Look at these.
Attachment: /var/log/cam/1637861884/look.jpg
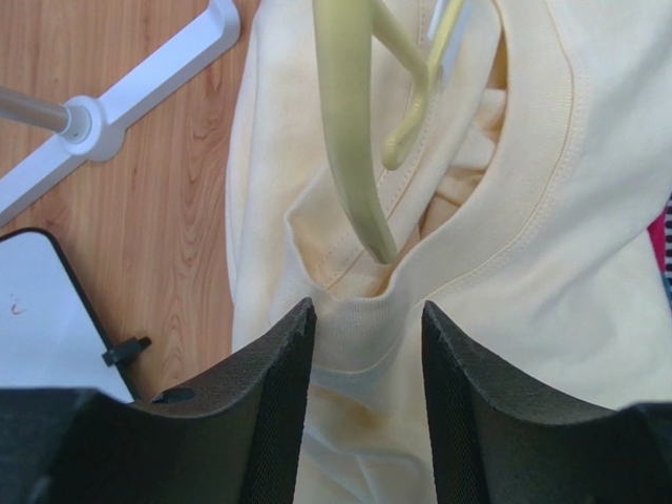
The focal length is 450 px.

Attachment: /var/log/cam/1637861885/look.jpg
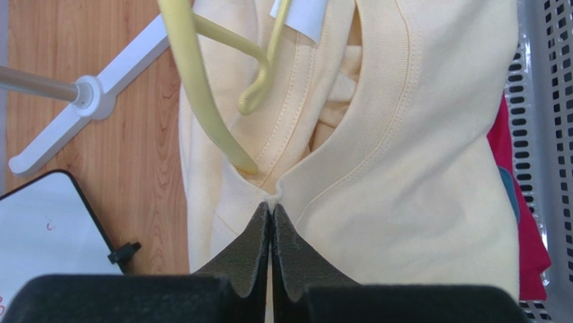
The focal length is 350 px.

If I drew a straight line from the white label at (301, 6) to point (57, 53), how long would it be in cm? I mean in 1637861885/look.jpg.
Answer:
51.3 cm.
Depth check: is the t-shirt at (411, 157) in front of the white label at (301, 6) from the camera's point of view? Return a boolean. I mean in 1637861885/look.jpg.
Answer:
False
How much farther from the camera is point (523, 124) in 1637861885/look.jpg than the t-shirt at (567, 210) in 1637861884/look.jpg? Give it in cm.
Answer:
14.7 cm.
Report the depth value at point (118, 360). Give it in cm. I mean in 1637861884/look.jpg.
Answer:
41.6 cm.
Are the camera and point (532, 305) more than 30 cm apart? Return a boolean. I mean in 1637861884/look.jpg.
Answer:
False
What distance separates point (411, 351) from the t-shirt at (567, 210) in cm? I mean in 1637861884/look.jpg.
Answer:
7.9 cm.
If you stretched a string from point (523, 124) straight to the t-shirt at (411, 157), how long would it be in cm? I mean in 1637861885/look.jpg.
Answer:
18.1 cm.
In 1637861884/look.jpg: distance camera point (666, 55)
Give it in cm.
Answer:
15.7 cm.
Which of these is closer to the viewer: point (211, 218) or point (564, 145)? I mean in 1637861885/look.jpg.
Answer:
Point (211, 218).
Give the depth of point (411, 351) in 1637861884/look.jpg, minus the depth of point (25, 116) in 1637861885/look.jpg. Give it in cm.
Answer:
-39.5 cm.
